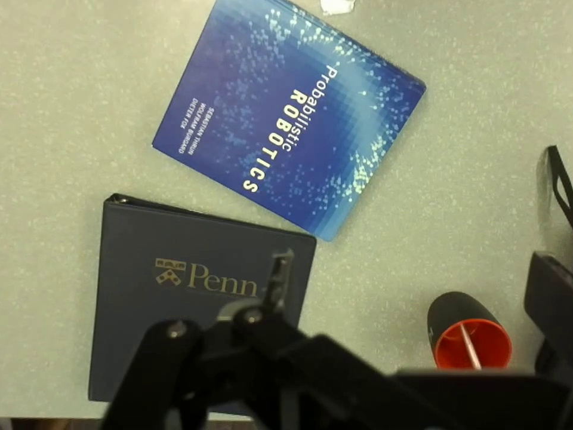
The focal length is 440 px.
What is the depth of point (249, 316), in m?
0.11
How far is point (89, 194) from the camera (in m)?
0.55
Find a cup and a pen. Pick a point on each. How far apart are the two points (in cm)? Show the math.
Cup: at (459, 307), depth ≈ 53.3 cm
Pen: at (470, 345), depth ≈ 53.5 cm
Offset across the image ≈ 4.9 cm
Depth offset = 53.5 - 53.3 = 0.2 cm
Straight-line distance = √(offset across the image² + depth offset²) = √(4.9² + 0.2²) = 4.9 cm
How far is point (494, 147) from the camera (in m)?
0.52
